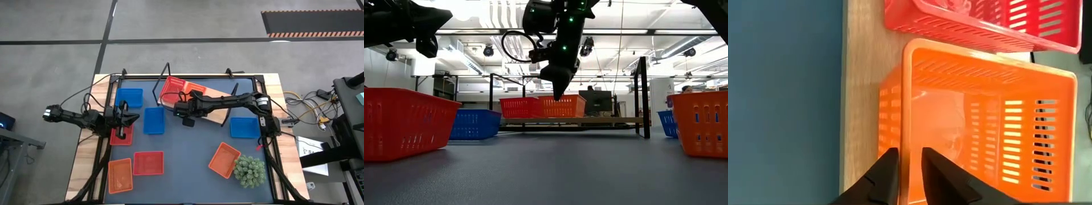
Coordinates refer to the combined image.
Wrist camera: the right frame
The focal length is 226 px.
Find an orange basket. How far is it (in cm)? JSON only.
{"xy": [978, 137], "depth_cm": 20.9}
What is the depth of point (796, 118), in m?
0.181
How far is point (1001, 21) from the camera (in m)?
0.223
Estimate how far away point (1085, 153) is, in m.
2.154
